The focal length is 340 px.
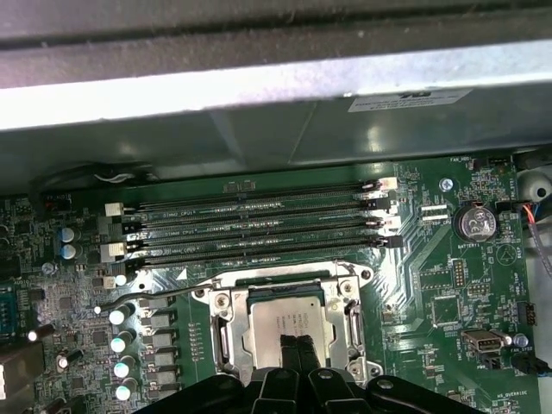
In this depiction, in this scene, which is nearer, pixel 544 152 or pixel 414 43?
pixel 414 43

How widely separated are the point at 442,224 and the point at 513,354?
0.287 ft

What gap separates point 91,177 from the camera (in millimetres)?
173

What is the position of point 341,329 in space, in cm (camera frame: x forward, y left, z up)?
(18.6, -3.6, -6.5)

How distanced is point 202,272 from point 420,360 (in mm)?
135

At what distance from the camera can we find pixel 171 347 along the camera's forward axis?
188mm

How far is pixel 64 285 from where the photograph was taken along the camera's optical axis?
189 millimetres

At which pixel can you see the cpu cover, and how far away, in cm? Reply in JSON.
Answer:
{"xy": [225, 331], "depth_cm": 18.6}

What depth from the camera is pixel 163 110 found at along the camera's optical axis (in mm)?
45

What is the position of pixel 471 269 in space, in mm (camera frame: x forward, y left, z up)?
(197, -114, -34)

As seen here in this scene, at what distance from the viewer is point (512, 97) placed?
9.5 centimetres

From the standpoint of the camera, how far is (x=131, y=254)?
0.604ft

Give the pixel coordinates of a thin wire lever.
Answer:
(138, 295)

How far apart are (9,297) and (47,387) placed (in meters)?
0.05

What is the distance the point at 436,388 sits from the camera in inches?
7.69

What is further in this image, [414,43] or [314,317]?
[314,317]

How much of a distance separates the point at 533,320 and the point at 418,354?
68mm

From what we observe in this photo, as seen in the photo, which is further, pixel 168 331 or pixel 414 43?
pixel 168 331

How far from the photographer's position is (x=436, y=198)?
197 mm
